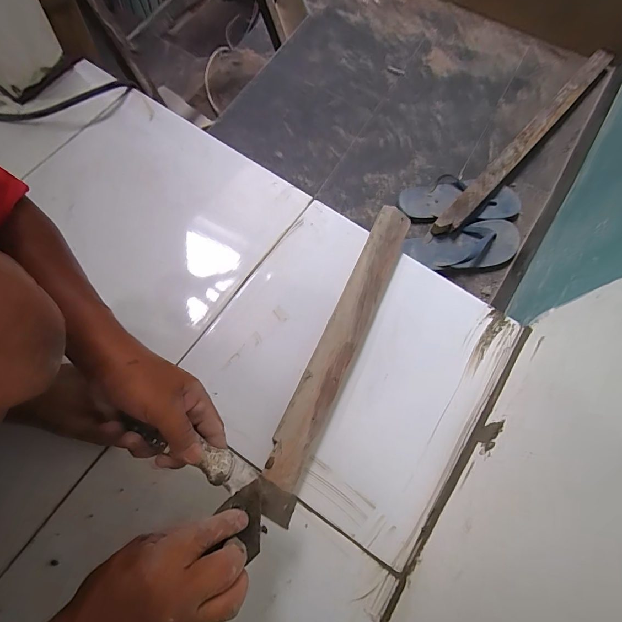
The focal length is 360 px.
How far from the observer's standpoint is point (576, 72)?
1169mm

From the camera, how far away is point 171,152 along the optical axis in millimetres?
637

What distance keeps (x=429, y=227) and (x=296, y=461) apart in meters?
0.636

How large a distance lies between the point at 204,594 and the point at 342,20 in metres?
1.433

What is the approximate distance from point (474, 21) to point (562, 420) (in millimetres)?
1366

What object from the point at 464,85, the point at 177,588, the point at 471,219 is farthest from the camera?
the point at 464,85

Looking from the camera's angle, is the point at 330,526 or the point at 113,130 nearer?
the point at 330,526

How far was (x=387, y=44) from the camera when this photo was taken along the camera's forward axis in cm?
113.4

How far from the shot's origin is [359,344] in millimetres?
530

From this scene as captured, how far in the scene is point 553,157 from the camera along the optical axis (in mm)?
1045

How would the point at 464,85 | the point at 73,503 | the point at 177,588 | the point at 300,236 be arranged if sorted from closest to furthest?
the point at 177,588 < the point at 73,503 < the point at 300,236 < the point at 464,85

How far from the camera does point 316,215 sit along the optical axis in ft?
1.995

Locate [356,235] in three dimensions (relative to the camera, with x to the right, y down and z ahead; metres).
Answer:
(0.066, -0.116, 0.592)

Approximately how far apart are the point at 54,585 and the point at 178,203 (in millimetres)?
561

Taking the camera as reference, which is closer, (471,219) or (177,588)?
(177,588)

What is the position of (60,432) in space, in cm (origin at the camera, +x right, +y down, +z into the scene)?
(-31.9, 15.3, 41.3)

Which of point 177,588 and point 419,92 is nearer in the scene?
point 177,588

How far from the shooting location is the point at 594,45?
4.403ft

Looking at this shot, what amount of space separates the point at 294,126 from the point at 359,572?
0.967m

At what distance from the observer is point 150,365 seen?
293 mm

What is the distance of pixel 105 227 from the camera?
0.572 m

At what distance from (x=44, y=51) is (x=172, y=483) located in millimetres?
760

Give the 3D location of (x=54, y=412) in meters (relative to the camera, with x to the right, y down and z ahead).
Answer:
(-0.326, 0.129, 0.414)
